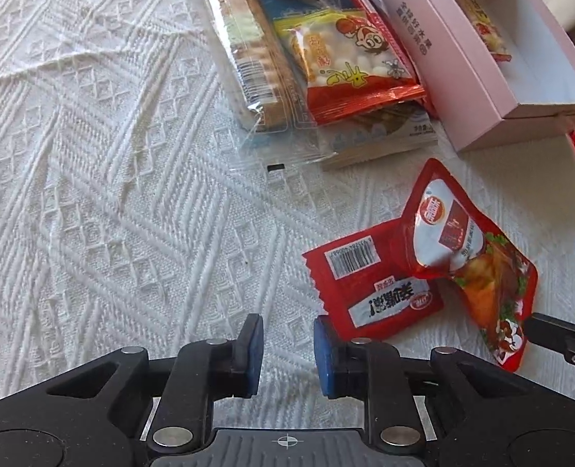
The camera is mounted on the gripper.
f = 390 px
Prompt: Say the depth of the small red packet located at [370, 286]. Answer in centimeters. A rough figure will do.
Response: 20 centimetres

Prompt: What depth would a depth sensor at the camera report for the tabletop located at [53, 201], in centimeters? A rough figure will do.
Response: 17 centimetres

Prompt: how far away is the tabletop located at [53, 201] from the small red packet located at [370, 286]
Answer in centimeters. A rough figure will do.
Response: 17 centimetres

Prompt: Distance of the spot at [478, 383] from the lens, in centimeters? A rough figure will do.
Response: 8 centimetres

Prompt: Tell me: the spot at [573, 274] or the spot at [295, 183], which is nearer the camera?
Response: The spot at [295, 183]

